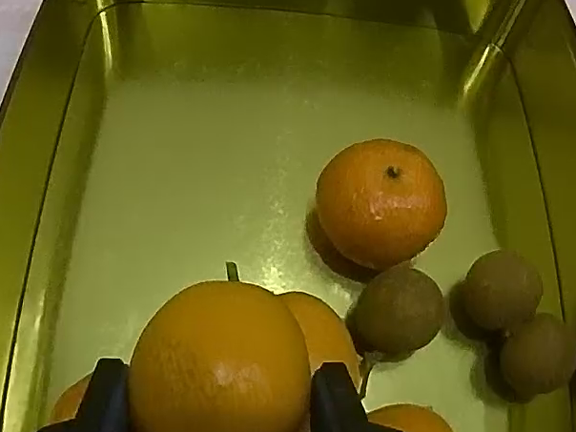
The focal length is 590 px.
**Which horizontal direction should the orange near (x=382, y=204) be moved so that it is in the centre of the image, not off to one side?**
Left.

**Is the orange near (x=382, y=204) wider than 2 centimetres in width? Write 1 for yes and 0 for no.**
1

